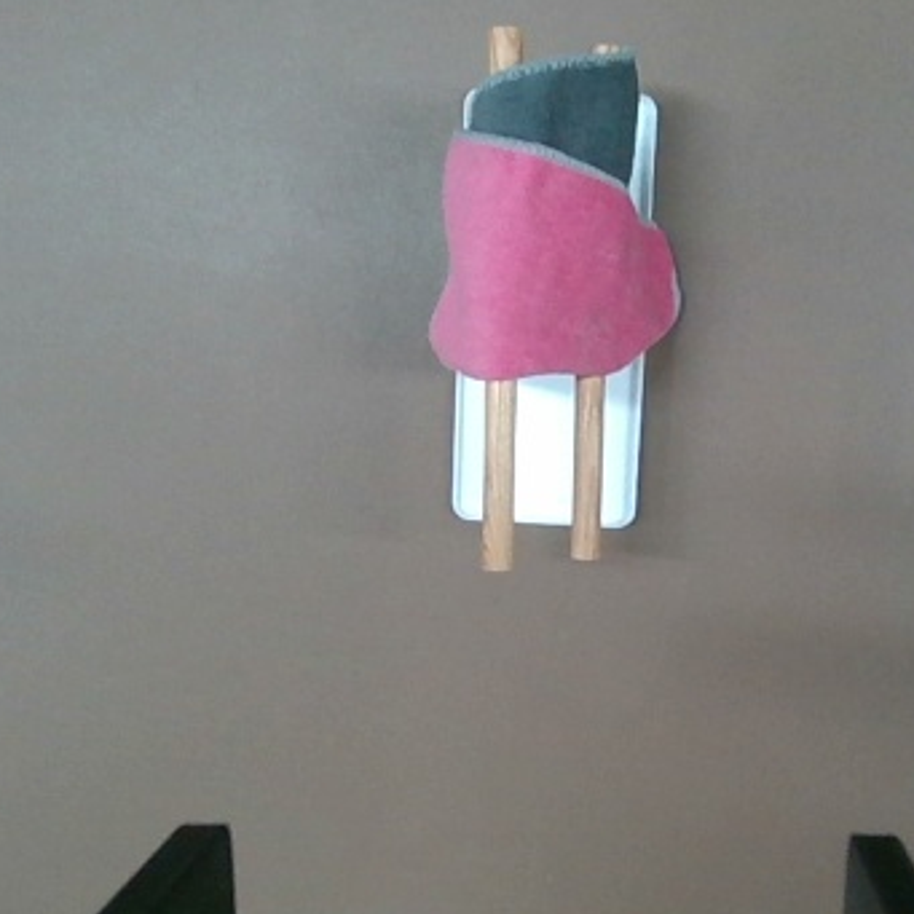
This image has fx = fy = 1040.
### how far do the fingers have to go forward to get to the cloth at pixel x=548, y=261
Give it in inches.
12.1

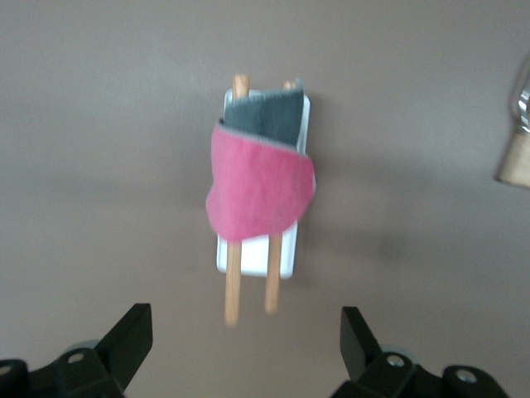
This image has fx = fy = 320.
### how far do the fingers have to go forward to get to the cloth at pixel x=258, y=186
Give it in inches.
5.4

